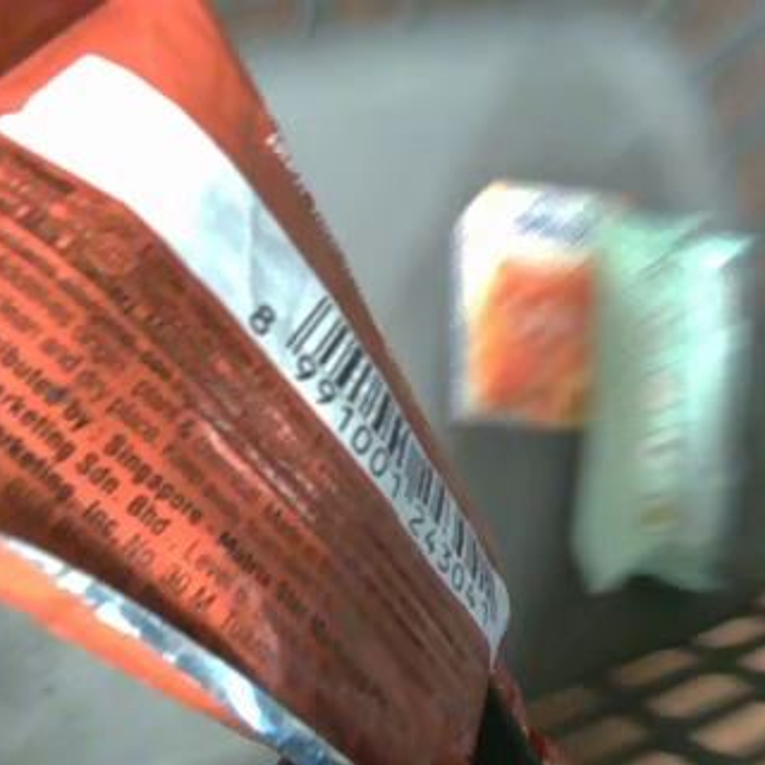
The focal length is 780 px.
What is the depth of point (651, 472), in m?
0.249
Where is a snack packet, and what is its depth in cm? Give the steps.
Position in the image: (527, 225)
Endpoints: (506, 419), (543, 188)
Size in the image = √((543 − 506)² + (419 − 188)²) = 234 px
Physical size ≈ 7.5 cm
Distance = focal length × physical size / size in the image = 780 × 7.5 / 234 = 25.0 cm
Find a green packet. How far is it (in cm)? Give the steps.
Position in the image: (670, 314)
Endpoints: (650, 574), (679, 221)
Size in the image = √((679 − 650)² + (574 − 221)²) = 354 px
Physical size ≈ 11.8 cm
Distance = focal length × physical size / size in the image = 780 × 11.8 / 354 = 26.0 cm
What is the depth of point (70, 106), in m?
0.067
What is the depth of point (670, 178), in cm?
28.8
